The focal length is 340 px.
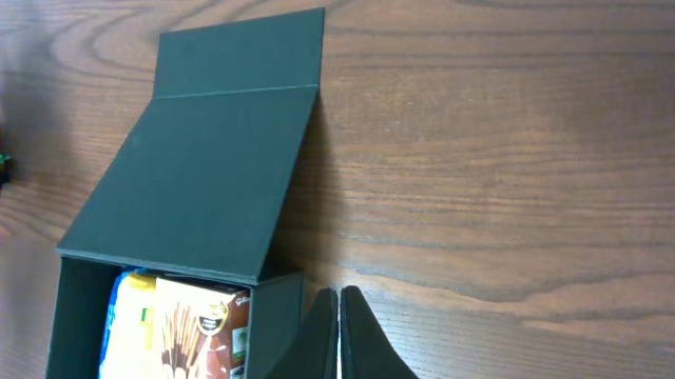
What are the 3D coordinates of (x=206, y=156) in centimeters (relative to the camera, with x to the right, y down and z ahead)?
(-11.4, -2.8, 30.3)

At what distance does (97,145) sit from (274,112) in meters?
0.25

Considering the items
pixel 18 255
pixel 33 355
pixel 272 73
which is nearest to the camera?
pixel 272 73

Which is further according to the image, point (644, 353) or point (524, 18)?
point (524, 18)

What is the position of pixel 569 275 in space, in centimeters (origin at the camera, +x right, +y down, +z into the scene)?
(16.3, 6.1, 23.6)

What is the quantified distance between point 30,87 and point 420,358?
581mm

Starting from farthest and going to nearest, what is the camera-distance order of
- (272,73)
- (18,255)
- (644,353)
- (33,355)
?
(18,255), (33,355), (272,73), (644,353)

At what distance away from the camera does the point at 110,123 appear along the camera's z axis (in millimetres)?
400

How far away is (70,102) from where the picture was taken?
1.404 ft

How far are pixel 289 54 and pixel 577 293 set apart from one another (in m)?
0.31

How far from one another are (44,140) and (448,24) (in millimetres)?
499

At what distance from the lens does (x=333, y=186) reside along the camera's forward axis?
0.30 meters

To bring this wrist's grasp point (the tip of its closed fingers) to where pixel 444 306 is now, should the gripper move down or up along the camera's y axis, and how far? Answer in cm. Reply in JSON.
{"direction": "down", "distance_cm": 5.6}

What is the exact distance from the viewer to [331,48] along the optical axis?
314 mm

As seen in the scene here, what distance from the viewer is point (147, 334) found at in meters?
0.26

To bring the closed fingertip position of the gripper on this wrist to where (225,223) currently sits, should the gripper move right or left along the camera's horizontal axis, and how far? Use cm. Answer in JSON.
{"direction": "left", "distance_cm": 8.2}

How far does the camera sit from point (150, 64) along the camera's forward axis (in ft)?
1.27

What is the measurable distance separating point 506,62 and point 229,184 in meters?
0.24

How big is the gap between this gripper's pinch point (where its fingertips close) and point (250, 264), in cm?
14.8

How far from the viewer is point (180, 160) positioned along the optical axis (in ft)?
1.02

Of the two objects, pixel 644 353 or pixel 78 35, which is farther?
pixel 78 35

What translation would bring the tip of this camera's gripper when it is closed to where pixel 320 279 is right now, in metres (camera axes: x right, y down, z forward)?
(-0.012, 0.044, 0.201)

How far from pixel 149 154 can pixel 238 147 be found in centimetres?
9.9

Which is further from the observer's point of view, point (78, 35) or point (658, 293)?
point (78, 35)

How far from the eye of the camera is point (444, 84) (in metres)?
0.28

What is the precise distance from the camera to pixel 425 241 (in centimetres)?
27.0

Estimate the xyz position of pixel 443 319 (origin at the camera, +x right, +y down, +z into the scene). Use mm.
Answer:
(83, 101, 260)
